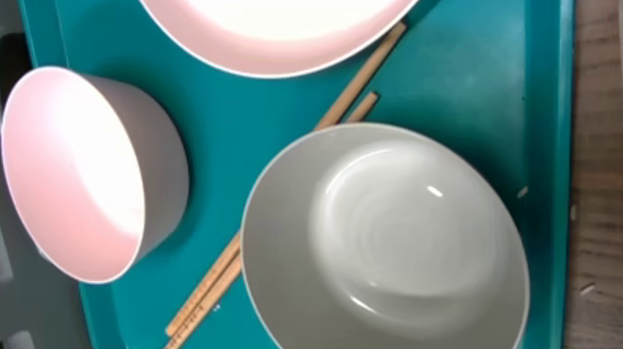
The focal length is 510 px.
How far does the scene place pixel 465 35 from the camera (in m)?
0.209

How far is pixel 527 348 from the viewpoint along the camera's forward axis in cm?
21.6

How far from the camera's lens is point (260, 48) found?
24.9 cm

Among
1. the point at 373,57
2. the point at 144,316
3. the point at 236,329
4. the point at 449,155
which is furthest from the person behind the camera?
the point at 144,316

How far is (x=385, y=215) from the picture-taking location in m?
0.238

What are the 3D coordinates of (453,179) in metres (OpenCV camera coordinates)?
(0.060, 0.002, 0.216)

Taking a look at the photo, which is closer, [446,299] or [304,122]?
[446,299]

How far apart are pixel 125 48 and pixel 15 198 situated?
113mm

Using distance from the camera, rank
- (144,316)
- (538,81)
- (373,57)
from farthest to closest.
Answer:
(144,316) → (373,57) → (538,81)

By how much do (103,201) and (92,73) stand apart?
0.263 ft

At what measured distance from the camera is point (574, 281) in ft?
0.681

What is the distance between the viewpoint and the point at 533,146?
202 mm

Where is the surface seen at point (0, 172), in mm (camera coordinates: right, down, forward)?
(-194, -1, 321)

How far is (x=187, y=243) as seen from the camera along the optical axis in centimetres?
31.2

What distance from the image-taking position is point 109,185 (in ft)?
1.073

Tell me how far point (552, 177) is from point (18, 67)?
318 millimetres

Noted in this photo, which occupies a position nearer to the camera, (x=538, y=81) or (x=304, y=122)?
(x=538, y=81)

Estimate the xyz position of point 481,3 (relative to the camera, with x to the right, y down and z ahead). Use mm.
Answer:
(66, -66, 204)

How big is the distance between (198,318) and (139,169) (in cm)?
11.2

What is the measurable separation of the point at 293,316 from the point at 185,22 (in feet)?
0.501

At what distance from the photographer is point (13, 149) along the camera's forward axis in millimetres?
303

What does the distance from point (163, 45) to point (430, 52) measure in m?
0.151

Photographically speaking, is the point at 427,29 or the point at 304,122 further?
the point at 304,122
